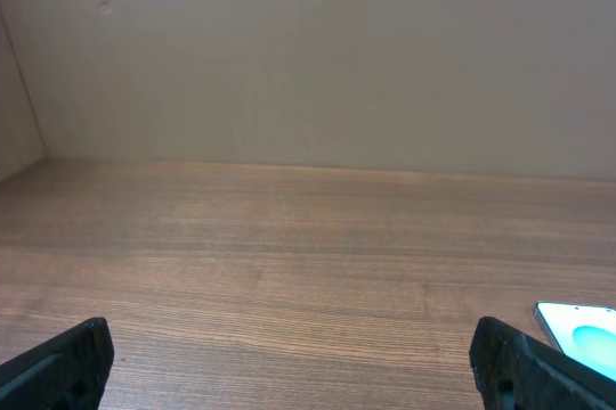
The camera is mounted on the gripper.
<question>Need the left-right offset of the phone wrt the fingertips. (Unit: millimetres)</question>
<answer>Right 251mm.</answer>
<question>The phone: still ahead of the fingertips after they advance 100mm in the direction they face? Write 1 for yes and 0 for no.</question>
<answer>1</answer>
